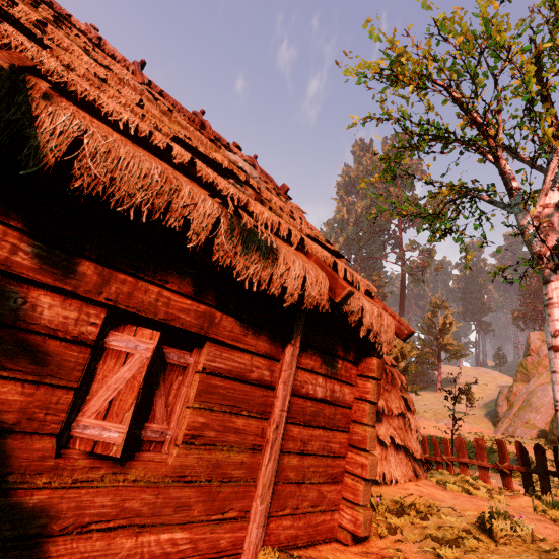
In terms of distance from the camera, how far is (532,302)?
65.5 m

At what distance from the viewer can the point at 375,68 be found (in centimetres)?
820

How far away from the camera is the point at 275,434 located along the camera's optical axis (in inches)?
164

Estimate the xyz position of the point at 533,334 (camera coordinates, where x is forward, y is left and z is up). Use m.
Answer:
(38.92, -29.01, -6.22)

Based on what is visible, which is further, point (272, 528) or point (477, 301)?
point (477, 301)

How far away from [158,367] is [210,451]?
1.13 metres

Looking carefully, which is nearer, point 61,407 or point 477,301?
point 61,407

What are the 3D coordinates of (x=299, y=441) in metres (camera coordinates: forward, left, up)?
(4.60, -0.27, -2.25)

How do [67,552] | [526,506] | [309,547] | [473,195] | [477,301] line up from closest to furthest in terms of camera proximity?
[67,552] → [309,547] → [526,506] → [473,195] → [477,301]

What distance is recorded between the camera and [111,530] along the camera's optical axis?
9.30 ft

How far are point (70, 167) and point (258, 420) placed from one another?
346 cm

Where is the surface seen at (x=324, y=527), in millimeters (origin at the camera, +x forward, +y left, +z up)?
(4822, -630, -3571)

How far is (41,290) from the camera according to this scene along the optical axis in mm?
2587

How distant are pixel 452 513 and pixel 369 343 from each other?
3.09m

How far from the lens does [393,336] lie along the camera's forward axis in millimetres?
5923

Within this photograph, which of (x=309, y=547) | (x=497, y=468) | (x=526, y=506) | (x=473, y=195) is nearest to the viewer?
(x=309, y=547)

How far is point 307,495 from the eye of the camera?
15.2 feet

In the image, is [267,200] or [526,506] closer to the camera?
[267,200]

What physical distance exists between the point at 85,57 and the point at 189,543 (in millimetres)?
5978

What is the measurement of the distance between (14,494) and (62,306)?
142 cm

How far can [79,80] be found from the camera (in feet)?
9.79

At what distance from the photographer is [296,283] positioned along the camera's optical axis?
415 cm

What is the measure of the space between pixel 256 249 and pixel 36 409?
98.1 inches
